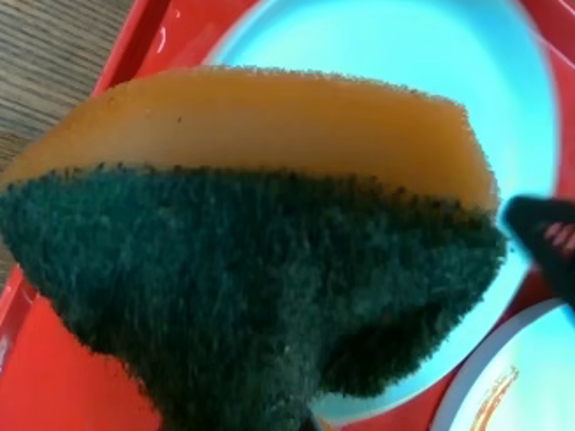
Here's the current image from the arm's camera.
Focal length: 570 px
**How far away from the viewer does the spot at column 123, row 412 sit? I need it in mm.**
That's 230 millimeters.

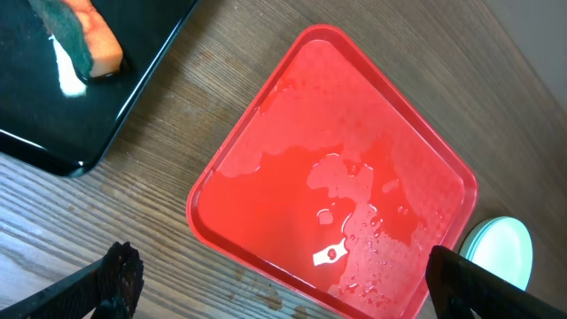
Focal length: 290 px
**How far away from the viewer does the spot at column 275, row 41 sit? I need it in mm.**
That's 336 millimeters.

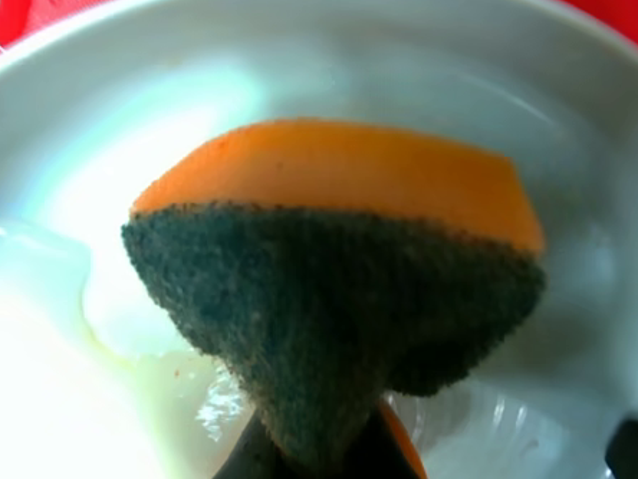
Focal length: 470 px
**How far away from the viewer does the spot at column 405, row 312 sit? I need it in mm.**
That's 70 millimeters.

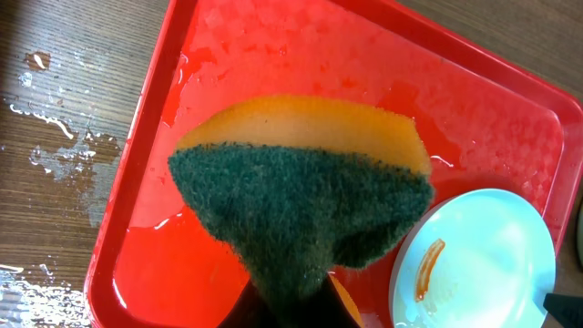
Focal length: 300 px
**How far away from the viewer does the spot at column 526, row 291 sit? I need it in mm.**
That's 300 millimeters.

